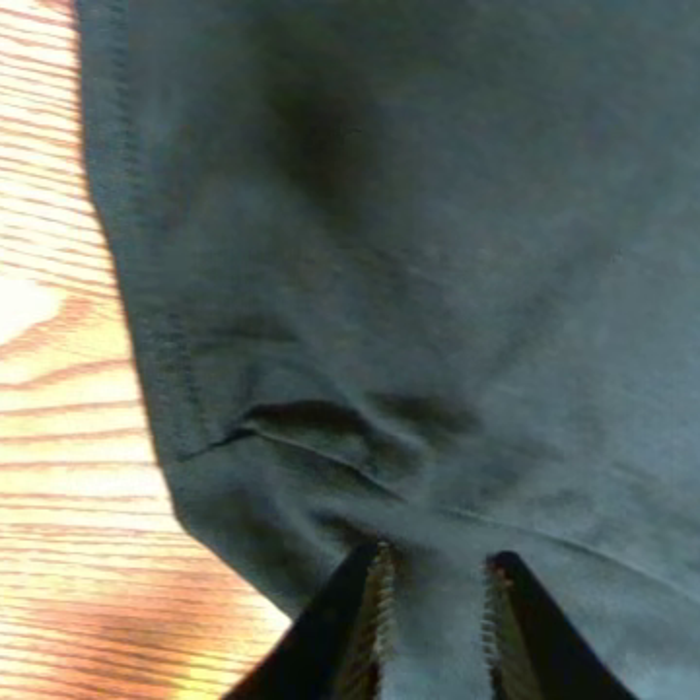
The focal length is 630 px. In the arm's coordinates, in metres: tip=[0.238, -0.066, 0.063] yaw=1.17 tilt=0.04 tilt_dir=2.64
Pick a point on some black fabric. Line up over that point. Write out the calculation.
Black fabric: at (595, 253)
Going straight down, the gripper lands at: (437, 367)
Error right in the image ≈ 0.037 m
Error up in the image ≈ 0.030 m
Image right, in the arm's axes = (cos(yaw), sin(yaw)) = (cos(1.17), sin(1.17)) = (0.390, 0.921)
Image up, in the arm's axes = (-sin(yaw), cos(yaw)) = (-0.921, 0.390)
Move = error right × image right + error up × image up = 0.037 × (0.390, 0.921) + 0.030 × (-0.921, 0.390) = (-0.013, 0.046) m
New position = tip + move = (0.238, -0.066) + (-0.013, 0.046) = (0.225, -0.020) m
Distance to move = √((-0.013)² + 0.046²) = 0.048 m
Lined up to begin with (within 0.02 m)? 0.048 ≥ 0.02, so no
